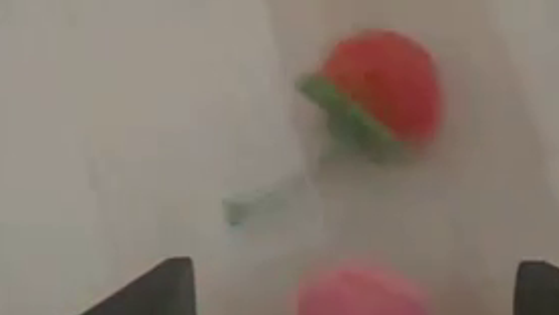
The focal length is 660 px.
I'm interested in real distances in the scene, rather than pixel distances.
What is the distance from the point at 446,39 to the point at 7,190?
107mm

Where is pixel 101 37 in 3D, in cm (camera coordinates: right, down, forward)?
(-4.2, -2.8, 15.8)

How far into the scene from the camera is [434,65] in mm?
150

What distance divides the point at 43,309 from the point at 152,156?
0.041 m

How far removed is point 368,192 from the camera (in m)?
0.145

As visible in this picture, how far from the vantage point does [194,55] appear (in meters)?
0.155

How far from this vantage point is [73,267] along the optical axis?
14.4 cm

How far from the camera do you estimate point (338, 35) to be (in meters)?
0.155

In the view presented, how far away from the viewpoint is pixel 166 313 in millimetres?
94

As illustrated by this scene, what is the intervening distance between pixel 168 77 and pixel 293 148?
0.034m

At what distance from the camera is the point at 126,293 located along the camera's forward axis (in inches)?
3.59

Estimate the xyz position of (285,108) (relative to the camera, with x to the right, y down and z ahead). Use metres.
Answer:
(0.001, -0.011, 0.151)

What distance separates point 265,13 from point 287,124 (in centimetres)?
2.8

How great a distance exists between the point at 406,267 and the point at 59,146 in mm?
83

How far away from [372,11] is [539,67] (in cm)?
4.0

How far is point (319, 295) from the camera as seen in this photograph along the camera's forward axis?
133 mm

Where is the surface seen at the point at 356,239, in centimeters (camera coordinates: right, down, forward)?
(1.7, 1.8, 14.2)

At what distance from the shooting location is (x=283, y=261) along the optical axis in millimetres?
142
